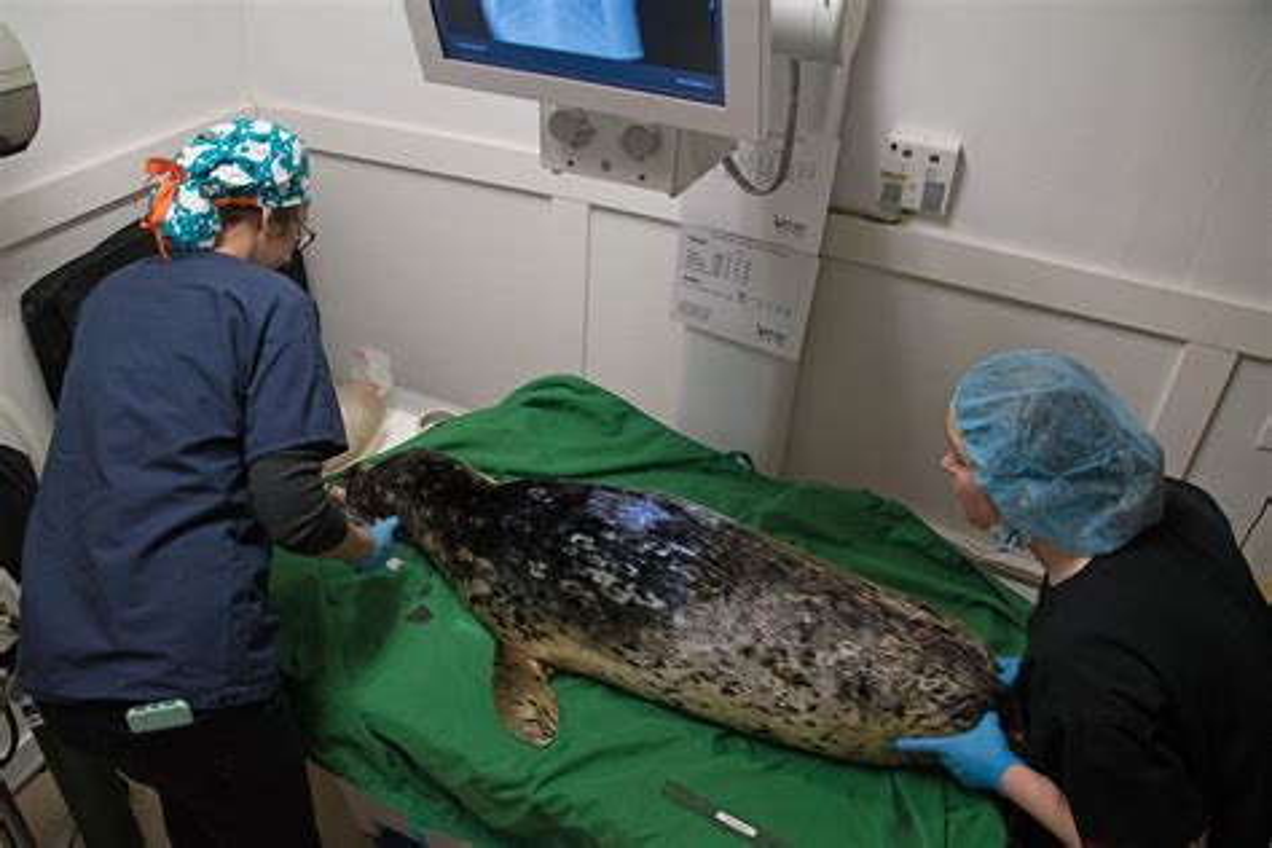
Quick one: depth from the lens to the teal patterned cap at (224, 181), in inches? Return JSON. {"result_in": 67.3}
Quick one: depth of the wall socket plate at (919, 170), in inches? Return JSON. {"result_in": 86.5}
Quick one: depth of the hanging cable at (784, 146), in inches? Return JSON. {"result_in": 80.6}
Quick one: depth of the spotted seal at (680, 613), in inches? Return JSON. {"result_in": 76.7}
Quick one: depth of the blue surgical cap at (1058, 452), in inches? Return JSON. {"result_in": 64.9}
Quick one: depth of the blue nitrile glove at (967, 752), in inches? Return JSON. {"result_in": 70.4}
